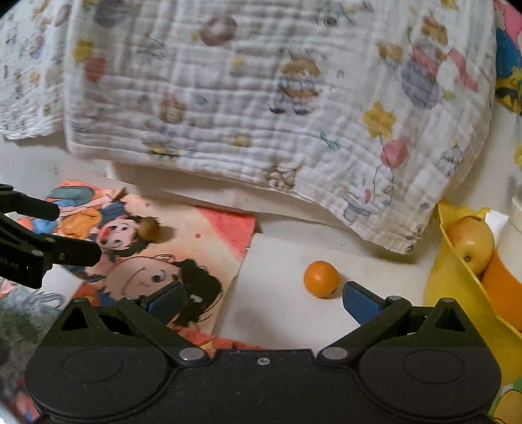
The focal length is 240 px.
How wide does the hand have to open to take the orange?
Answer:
35 millimeters
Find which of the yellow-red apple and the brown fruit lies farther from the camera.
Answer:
the brown fruit
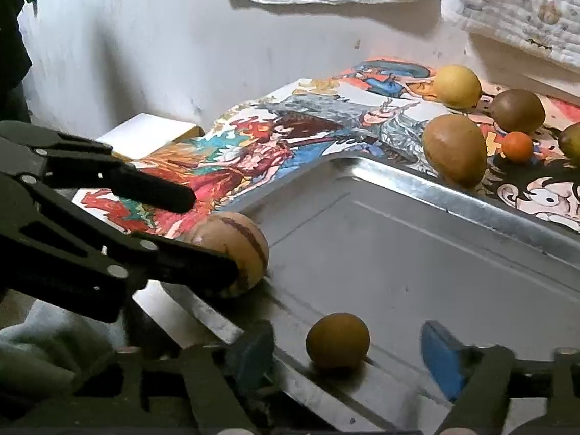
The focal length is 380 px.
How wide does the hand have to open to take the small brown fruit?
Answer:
30 millimeters
